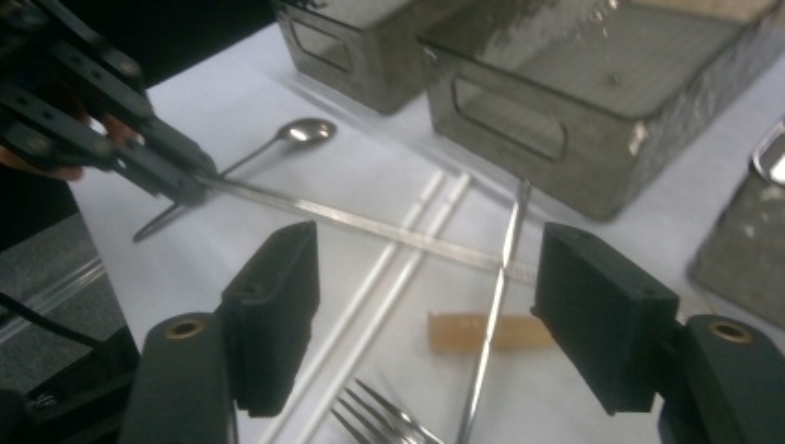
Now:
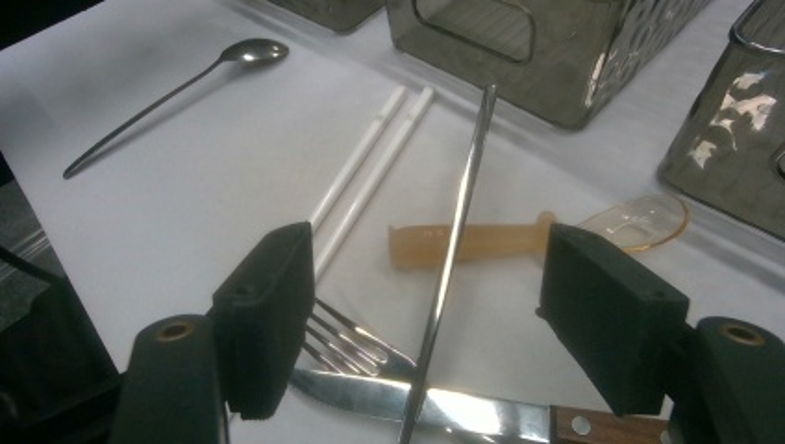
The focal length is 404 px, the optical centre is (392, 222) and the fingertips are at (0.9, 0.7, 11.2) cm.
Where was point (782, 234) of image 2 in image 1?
out of view
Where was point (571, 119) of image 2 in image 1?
[601, 211]
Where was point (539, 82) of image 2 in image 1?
[570, 176]
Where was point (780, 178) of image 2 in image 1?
out of view
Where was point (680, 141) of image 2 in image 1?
[707, 245]
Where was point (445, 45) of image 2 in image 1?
[481, 134]
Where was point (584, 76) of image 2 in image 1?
[612, 176]
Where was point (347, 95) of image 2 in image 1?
[389, 176]
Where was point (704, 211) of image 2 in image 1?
[733, 313]
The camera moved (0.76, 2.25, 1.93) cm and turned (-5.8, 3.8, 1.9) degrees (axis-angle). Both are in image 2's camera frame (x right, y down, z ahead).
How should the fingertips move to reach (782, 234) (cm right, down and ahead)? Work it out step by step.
Same point in image 1: out of view, so can't triangulate
Depth ≈ 16.8 cm
Right of the camera ≈ 16.4 cm
Down from the camera ≈ 0.5 cm
Offset = (right, down, depth) - fingertips = (16.4, 0.5, 16.8) - (0.9, 0.7, 11.2) = (15.5, -0.2, 5.6) cm
Between the fingers? no
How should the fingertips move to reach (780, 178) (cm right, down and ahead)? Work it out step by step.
Same point in image 1: out of view, so can't triangulate
Depth ≈ 15.3 cm
Right of the camera = (x - centre x) × depth / focal length = (780 - 392) × 15.3 / 404 = 14.7 cm
Down from the camera = (y - centre y) × depth / focal length = (178 - 222) × 15.3 / 404 = -1.7 cm
Offset = (right, down, depth) - fingertips = (14.7, -1.7, 15.3) - (0.9, 0.7, 11.2) = (13.8, -2.4, 4.1) cm
Between the fingers? no
